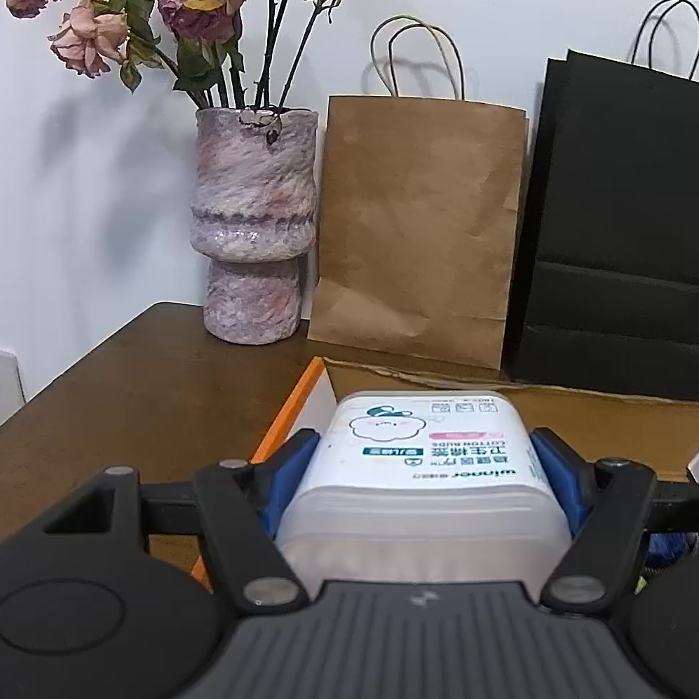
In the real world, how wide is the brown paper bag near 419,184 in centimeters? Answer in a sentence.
The width of the brown paper bag near 419,184 is 21 cm.
